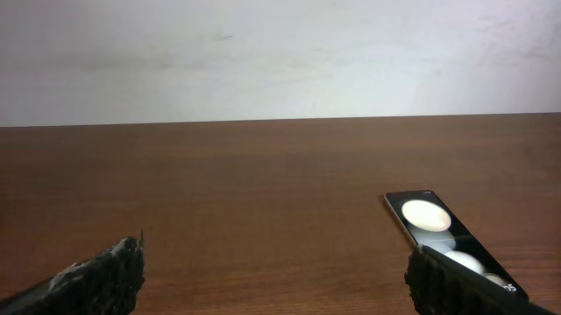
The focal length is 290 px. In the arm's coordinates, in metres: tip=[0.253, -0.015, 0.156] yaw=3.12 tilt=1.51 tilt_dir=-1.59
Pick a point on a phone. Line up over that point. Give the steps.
Phone: pixel (435, 230)
Spot straight below the gripper: below the image
Error right in the image ~ 0.181 m
Error up in the image ~ 0.182 m
Image right, in the arm's axes = (cos(yaw), sin(yaw)) = (cos(3.12), sin(3.12)) = (-1.000, 0.022)
Image up, in the arm's axes = (-sin(yaw), cos(yaw)) = (-0.022, -1.000)
Move = error right * image right + error up * image up = 0.181 * (-1.000, 0.022) + 0.182 * (-0.022, -1.000) = (-0.185, -0.178) m
Target = tip + move = (0.253, -0.015) + (-0.185, -0.178) = (0.068, -0.193) m
Distance to move = sqrt((-0.185)**2 + (-0.178)**2) = 0.257 m
Lined up to begin with (within 0.02 m)? 0.257 >= 0.02, so no
